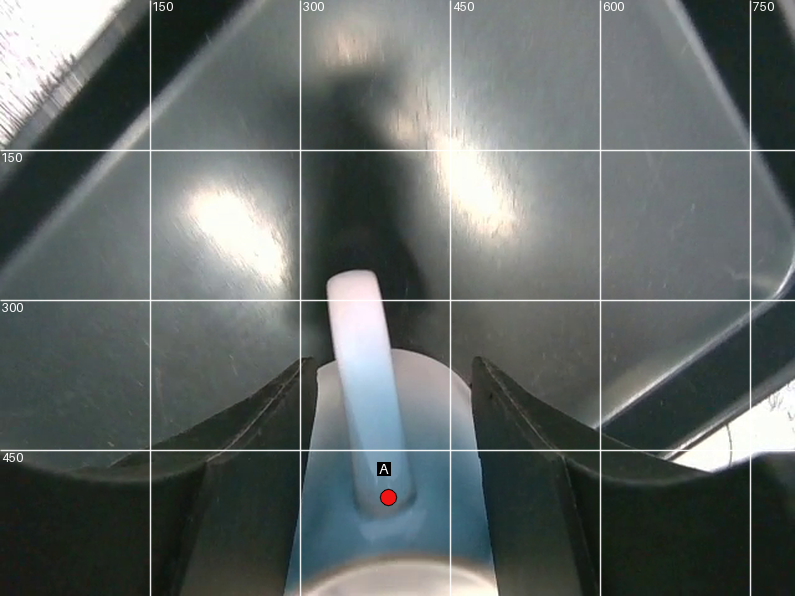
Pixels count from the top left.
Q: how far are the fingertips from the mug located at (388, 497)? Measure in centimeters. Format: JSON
{"answer_cm": 4.4}
